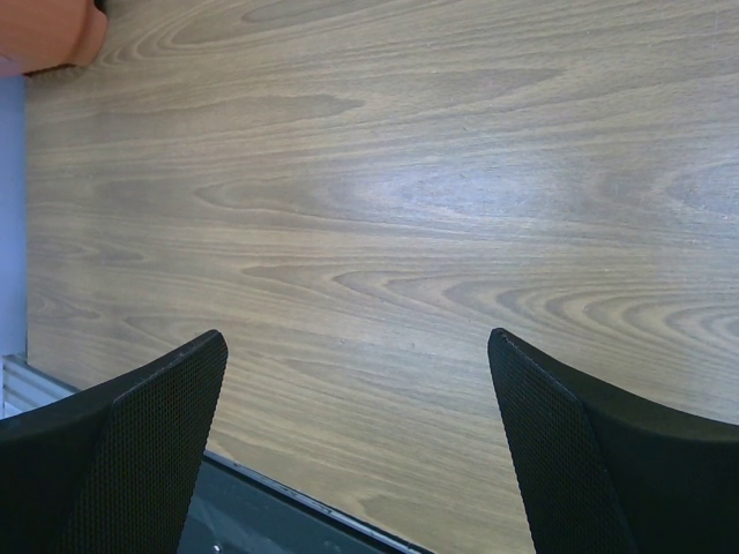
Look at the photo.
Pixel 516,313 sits 0.279 m from the camera.
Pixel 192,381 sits 0.122 m from the camera.
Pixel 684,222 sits 0.232 m from the camera.
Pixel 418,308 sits 0.313 m from the camera.
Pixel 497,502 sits 0.292 m from the camera.
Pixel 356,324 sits 0.341 m from the camera.
